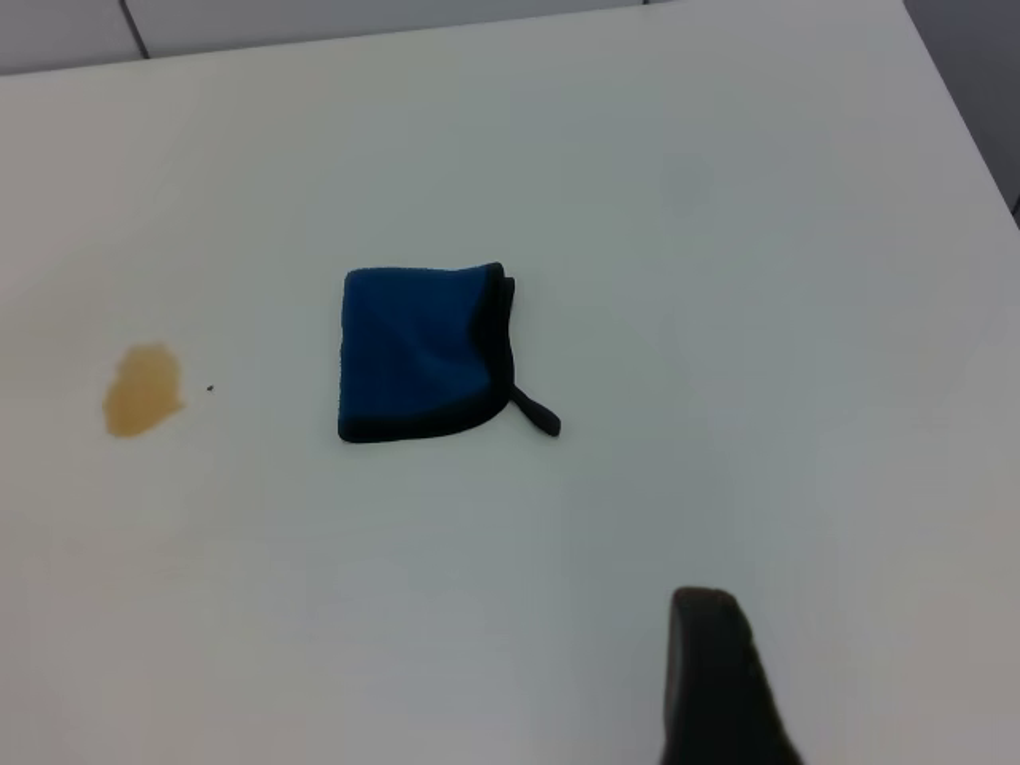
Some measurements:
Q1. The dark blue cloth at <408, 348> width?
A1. Something like 8 centimeters.

